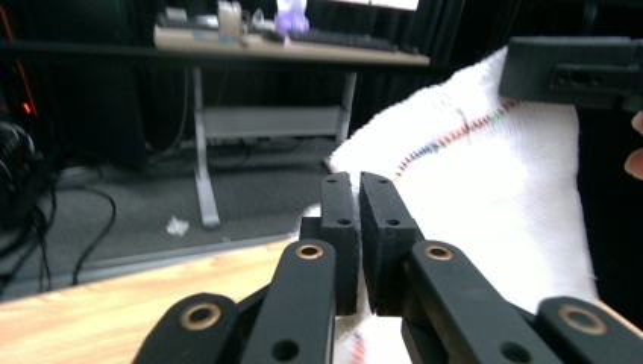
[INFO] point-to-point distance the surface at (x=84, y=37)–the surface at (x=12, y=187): 2.1 feet
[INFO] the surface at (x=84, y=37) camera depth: 4.0 feet
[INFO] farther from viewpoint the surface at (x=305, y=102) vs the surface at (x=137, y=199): the surface at (x=305, y=102)
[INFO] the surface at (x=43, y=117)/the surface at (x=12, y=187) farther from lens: the surface at (x=43, y=117)
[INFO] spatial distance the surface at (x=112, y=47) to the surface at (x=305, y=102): 4.3 feet
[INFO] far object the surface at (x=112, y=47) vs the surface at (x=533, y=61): the surface at (x=112, y=47)
